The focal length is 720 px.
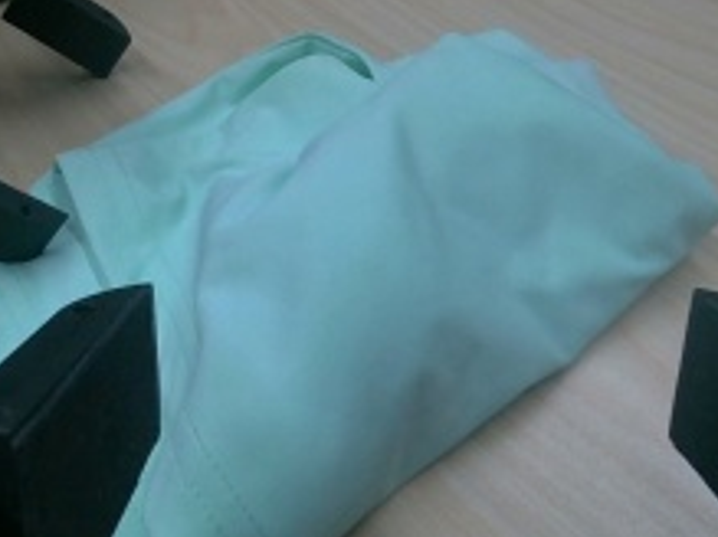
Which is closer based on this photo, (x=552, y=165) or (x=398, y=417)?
(x=398, y=417)

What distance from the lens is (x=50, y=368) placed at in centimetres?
7.2

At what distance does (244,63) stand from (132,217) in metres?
0.08

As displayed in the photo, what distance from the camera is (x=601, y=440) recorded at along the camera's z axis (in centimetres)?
16.5

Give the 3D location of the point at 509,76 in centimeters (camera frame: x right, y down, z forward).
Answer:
(3.7, -4.7, 17.7)

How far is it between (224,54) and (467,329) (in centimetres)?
17.5

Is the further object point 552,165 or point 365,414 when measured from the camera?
point 552,165

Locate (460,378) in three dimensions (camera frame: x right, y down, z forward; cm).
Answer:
(2.2, 2.4, 15.6)

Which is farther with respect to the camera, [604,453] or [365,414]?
[604,453]

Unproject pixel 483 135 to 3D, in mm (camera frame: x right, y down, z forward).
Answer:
(29, -31, 169)

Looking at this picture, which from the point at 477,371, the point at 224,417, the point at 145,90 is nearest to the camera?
the point at 224,417

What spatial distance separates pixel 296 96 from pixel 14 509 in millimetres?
185

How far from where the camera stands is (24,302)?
19.8cm

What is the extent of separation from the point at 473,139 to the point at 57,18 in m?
0.17

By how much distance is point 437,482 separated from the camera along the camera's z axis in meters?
0.16

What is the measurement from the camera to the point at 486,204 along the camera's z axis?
168 mm

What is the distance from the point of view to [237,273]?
6.12 inches

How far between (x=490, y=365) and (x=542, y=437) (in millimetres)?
23

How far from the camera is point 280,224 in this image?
0.16m

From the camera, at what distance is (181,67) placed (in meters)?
0.28

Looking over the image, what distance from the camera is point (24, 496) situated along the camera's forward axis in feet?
0.20

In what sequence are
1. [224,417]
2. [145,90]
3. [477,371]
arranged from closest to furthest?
1. [224,417]
2. [477,371]
3. [145,90]

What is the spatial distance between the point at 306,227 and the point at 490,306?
0.04m
